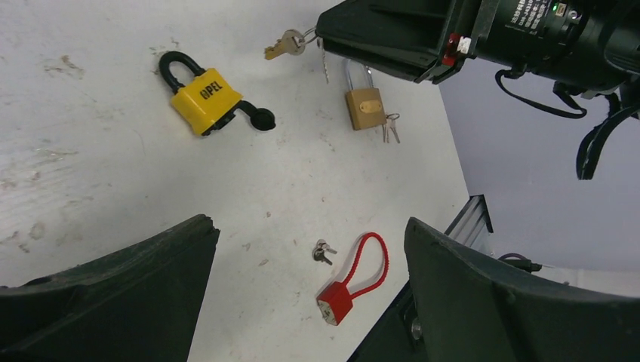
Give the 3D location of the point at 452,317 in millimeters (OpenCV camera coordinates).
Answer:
(38, 37, 91)

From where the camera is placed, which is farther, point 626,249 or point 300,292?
point 626,249

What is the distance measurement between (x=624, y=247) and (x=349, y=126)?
1.885 ft

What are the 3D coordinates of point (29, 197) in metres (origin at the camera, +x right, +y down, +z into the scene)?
(-0.171, 0.008, 0.191)

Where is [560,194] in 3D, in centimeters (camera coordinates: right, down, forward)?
(46.3, 1.7, 61.8)

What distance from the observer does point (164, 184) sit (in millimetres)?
247

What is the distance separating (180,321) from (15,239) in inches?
5.75

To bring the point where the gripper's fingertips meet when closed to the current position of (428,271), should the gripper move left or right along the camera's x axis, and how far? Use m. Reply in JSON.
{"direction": "right", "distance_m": 0.043}

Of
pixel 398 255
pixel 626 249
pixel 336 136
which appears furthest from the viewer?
pixel 626 249

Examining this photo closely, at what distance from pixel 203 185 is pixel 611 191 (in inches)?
26.77

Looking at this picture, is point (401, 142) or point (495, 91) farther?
point (495, 91)

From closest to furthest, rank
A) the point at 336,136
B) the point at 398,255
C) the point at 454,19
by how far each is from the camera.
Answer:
the point at 454,19 → the point at 336,136 → the point at 398,255

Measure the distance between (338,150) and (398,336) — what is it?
10.33 inches

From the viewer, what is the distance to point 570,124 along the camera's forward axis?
1.869 ft

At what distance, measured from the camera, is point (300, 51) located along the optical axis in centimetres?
24.6

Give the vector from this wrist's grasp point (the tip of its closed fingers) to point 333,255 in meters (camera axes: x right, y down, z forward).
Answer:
(0.023, 0.063, 0.221)

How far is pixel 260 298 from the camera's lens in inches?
11.64

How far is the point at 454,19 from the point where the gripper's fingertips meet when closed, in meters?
0.150

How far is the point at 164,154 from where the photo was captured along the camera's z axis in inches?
9.82

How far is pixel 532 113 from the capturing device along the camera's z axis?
1.963 feet

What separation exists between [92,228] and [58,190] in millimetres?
30

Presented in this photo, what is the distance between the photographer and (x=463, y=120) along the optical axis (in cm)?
67.7

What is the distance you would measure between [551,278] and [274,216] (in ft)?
1.122

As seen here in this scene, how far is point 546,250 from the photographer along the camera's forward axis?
2.201 ft

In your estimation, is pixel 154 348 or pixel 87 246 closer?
pixel 154 348

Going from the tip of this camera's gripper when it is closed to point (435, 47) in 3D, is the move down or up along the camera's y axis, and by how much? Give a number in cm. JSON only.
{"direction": "up", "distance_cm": 10.2}

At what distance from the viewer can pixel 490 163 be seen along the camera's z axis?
67.8 cm
